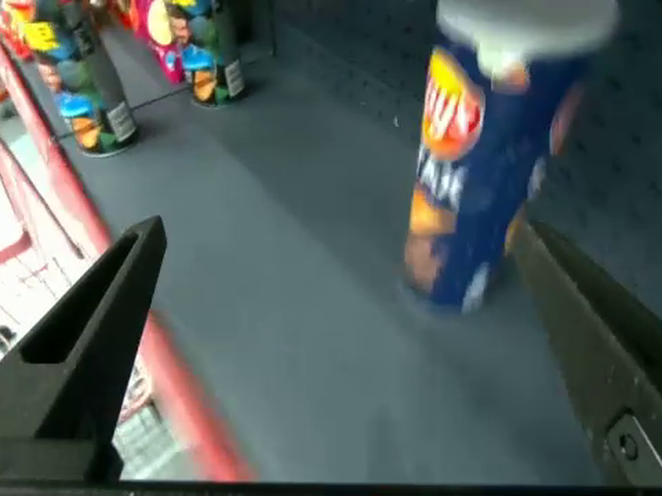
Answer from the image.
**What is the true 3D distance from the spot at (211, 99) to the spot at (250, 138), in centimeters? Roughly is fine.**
It's about 8 centimeters.

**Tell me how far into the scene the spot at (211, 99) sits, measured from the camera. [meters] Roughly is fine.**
0.51 meters or so.

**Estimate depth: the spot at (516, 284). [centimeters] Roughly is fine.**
35 centimeters or so.

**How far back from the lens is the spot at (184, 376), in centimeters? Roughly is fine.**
30 centimeters.

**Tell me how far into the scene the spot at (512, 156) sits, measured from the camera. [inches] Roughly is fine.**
9 inches, roughly.

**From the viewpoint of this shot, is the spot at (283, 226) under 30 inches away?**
yes

